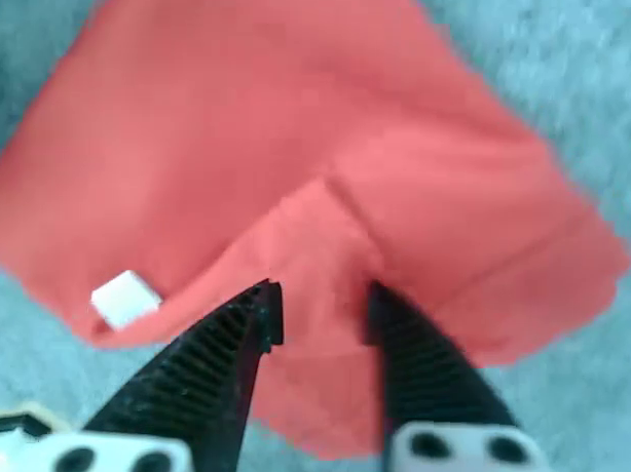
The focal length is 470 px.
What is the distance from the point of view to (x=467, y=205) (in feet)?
0.546

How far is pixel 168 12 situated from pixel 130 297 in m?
0.102

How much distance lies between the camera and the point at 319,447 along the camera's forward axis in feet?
0.735

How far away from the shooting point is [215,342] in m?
0.108

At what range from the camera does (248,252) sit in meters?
0.172

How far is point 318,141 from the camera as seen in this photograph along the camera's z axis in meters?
0.156

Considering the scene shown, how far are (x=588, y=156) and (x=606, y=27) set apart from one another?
0.040 metres

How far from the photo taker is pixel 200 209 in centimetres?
16.7

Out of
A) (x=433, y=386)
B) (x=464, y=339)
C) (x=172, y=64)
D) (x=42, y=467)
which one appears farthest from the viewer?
(x=464, y=339)

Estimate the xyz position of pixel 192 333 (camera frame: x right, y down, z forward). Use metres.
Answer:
(-0.029, 0.023, 0.110)

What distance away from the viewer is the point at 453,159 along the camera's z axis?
15.6 centimetres

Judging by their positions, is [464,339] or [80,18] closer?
[80,18]

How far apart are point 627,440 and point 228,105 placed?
0.757 ft

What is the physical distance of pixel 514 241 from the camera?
6.76 inches

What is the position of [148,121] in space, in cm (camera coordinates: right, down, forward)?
(-5.4, -3.7, 15.2)

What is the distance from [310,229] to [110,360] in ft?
0.363

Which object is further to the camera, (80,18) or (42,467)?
(80,18)

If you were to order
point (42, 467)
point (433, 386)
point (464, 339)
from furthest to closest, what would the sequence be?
point (464, 339) > point (433, 386) > point (42, 467)

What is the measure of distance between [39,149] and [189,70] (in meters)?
0.059

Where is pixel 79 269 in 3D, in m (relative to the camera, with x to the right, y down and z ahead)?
(-0.089, 0.013, 0.177)

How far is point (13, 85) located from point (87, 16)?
3.7 cm

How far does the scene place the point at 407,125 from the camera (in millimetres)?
151

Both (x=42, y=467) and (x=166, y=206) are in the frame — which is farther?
(x=166, y=206)
